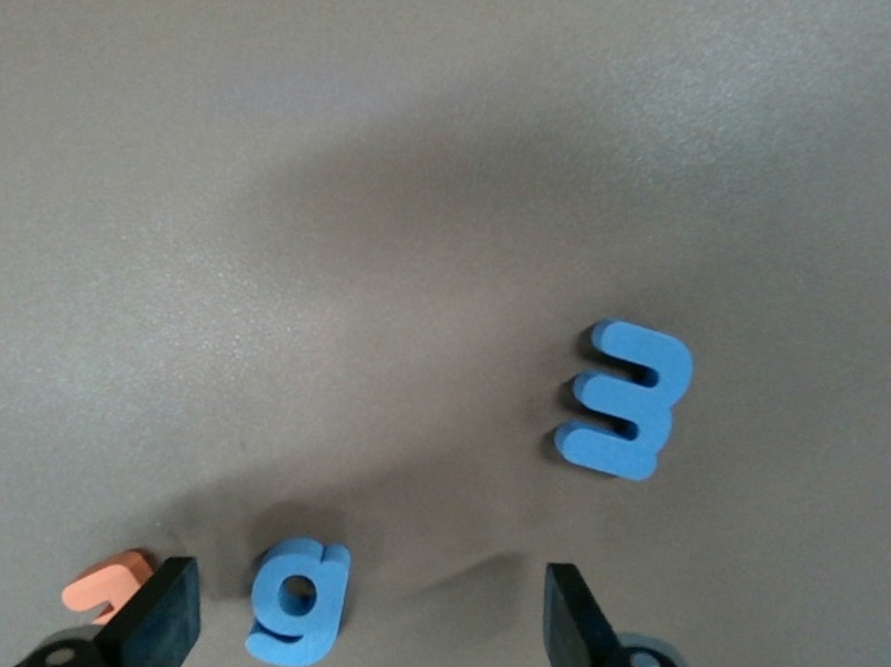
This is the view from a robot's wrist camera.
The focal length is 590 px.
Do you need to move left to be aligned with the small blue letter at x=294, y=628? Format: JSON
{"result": true}
